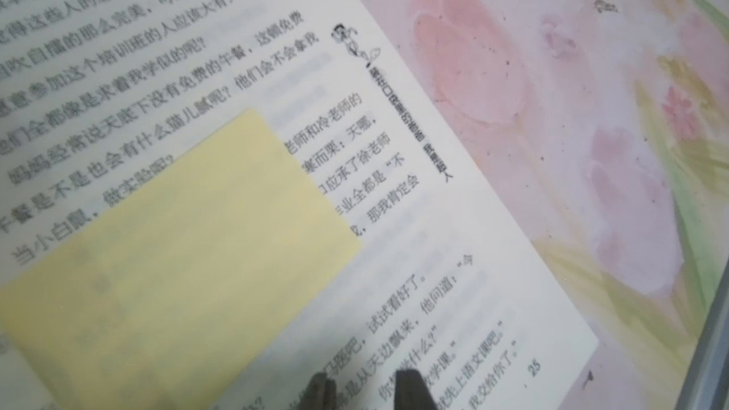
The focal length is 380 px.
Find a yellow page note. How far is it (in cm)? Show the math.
Pixel: (176, 270)
Edge pixels: (117, 204), (244, 368)
Apparent span = sqrt((244 - 117)^2 + (368 - 204)^2) = 207 px
Actual span ≈ 5.4 cm
Depth = focal length * actual span / apparent span = 380 * 5.4 / 207 = 9.9 cm
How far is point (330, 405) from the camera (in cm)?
8.5
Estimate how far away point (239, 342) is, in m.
0.11
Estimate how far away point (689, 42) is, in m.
0.22
